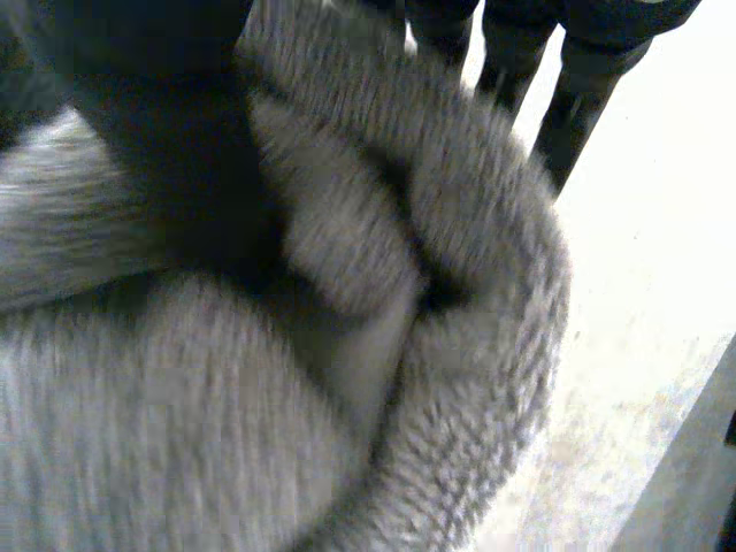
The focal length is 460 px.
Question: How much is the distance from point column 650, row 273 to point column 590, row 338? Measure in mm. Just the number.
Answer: 148

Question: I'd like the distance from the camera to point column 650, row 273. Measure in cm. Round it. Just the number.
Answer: 74

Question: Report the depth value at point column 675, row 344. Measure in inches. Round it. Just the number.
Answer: 32

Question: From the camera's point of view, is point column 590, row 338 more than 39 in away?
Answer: No

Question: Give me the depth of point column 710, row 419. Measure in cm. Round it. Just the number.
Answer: 86

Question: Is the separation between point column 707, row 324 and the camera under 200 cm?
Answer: Yes

